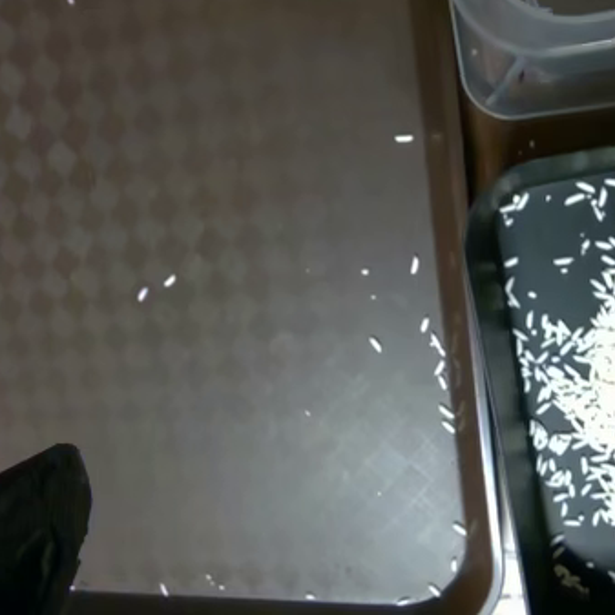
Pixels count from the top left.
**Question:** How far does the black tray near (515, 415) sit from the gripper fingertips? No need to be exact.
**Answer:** 14 cm.

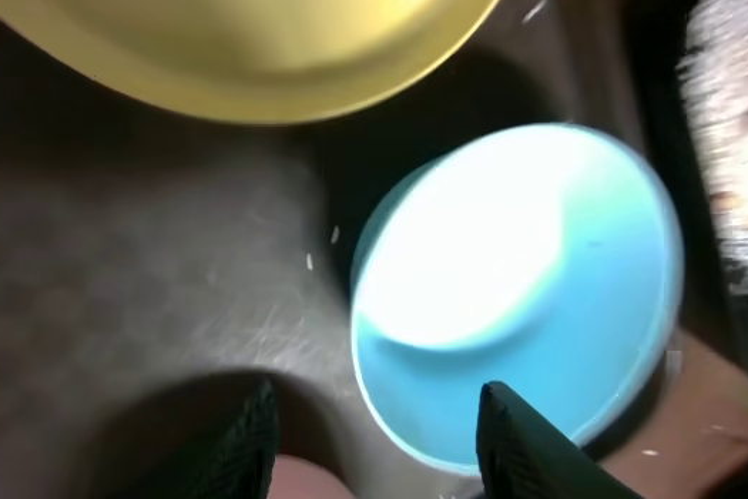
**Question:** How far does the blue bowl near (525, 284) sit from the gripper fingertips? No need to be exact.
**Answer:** 13 cm.

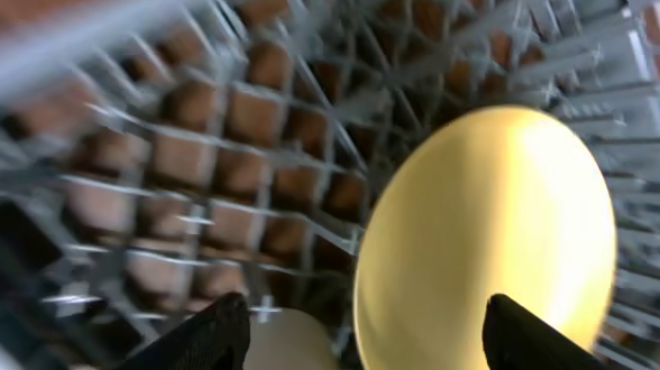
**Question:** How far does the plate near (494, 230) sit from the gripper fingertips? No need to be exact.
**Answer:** 16 cm.

